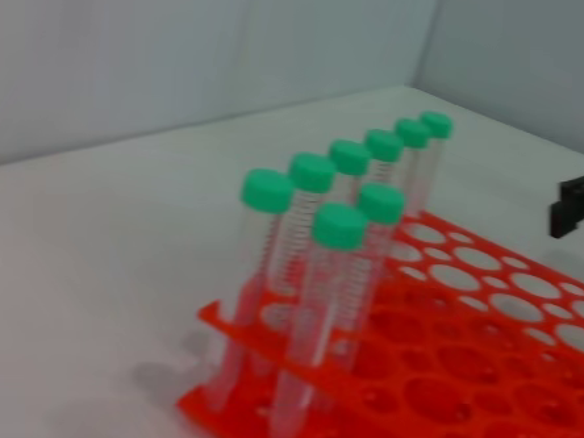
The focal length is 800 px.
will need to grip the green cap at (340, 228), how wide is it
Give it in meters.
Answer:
About 0.020 m.
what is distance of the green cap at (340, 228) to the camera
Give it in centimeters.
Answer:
About 30.3 cm.
